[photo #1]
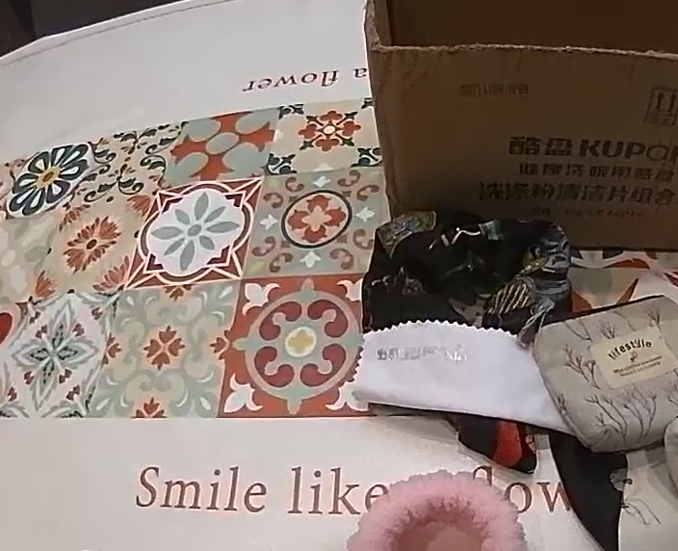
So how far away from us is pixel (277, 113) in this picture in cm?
51 cm
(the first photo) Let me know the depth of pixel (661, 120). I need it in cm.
27 cm
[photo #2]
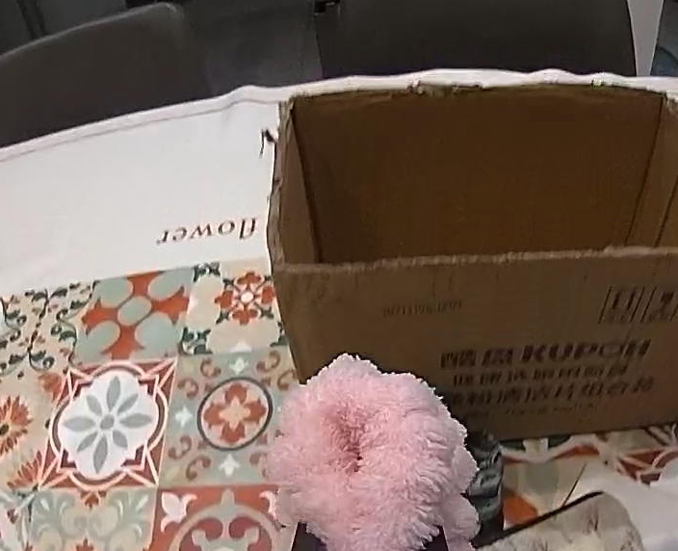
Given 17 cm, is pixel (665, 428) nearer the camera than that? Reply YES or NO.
NO
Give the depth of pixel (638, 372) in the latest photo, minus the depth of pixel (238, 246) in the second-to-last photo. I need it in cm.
-14 cm
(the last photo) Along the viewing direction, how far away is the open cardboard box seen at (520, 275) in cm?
23 cm
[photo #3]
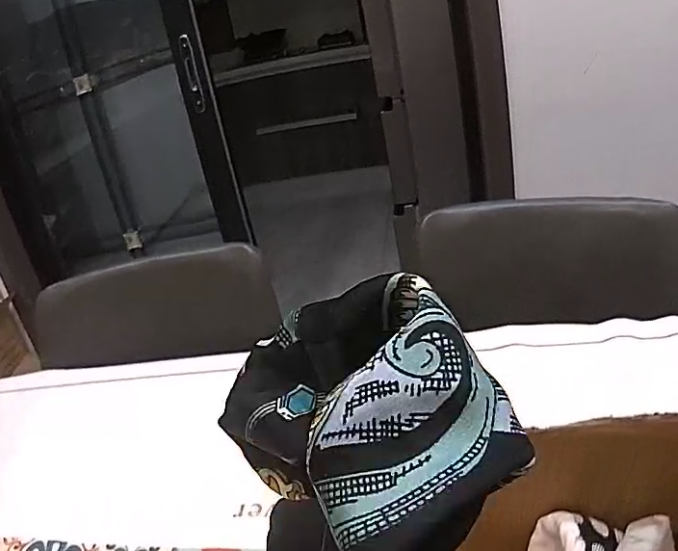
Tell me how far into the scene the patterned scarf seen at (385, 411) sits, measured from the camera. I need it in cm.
9 cm
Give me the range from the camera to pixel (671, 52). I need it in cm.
120 cm
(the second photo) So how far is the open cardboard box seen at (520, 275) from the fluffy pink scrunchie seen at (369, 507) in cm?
15 cm
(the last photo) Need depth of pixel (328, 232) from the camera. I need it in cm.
286 cm
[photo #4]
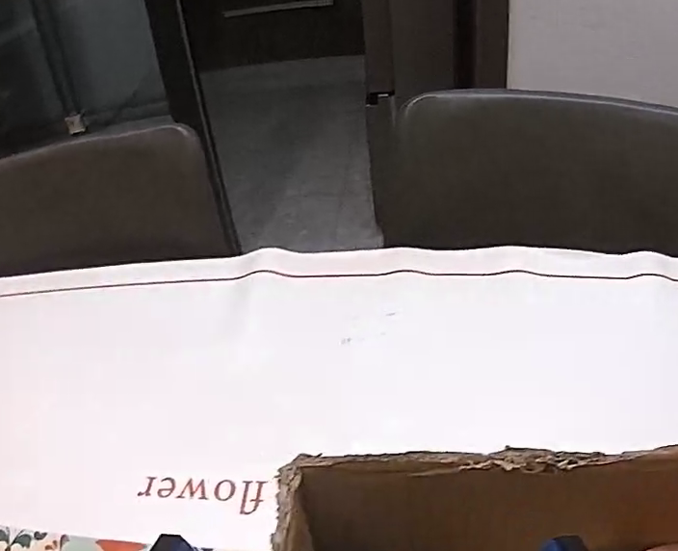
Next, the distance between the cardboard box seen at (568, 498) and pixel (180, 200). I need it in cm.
49 cm
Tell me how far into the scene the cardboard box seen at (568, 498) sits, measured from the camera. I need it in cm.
20 cm
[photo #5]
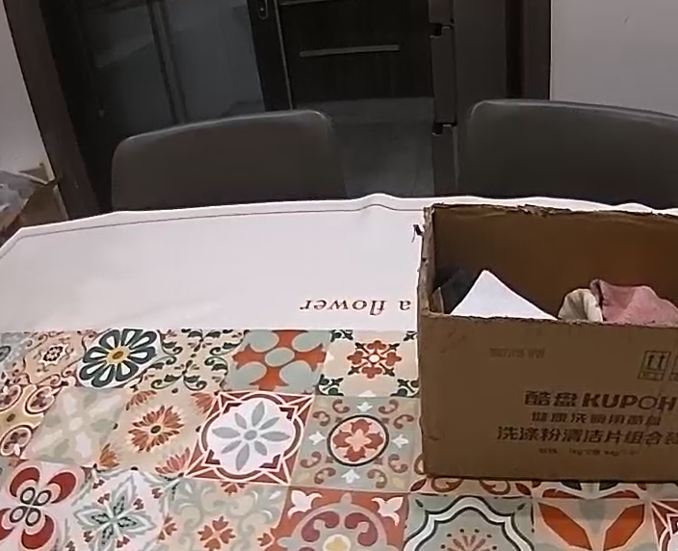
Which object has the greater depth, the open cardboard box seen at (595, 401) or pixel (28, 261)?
pixel (28, 261)
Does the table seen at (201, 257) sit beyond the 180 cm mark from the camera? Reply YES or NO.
NO
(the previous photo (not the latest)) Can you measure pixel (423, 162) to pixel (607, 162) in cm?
18 cm
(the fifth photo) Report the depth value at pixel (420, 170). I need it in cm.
269 cm
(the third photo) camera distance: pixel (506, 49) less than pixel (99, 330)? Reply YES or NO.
NO
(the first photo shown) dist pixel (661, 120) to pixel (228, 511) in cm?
31 cm
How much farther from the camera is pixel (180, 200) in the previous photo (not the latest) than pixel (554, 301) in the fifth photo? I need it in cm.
11 cm
